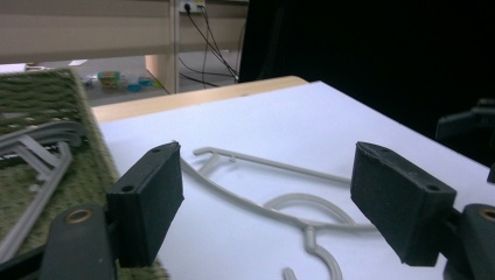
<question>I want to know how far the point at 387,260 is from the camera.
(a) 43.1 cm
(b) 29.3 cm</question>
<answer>b</answer>
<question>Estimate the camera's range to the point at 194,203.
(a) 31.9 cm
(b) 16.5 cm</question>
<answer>a</answer>
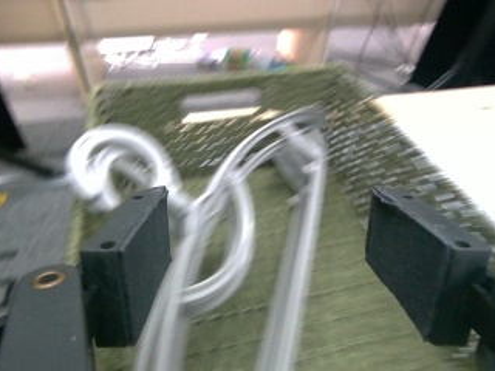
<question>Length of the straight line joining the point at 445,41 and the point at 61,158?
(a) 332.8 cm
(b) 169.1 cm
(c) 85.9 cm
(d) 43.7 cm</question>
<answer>b</answer>
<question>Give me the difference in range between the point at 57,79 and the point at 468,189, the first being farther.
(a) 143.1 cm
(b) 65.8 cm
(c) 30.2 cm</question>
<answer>a</answer>
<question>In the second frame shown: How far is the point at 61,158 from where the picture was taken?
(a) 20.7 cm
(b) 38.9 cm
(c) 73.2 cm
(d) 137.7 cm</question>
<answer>d</answer>
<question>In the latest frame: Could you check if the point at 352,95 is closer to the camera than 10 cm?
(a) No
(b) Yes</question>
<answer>a</answer>
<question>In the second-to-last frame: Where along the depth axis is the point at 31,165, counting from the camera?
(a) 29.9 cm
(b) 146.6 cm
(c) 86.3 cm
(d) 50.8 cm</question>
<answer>a</answer>
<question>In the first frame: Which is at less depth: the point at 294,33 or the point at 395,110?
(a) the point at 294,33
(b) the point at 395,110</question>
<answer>b</answer>
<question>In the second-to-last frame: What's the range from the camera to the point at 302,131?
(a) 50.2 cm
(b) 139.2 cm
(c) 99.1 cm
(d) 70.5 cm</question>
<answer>a</answer>
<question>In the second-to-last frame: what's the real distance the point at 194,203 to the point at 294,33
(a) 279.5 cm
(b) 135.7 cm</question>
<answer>b</answer>
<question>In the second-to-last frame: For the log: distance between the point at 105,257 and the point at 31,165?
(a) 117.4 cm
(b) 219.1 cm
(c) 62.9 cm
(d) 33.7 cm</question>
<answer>d</answer>
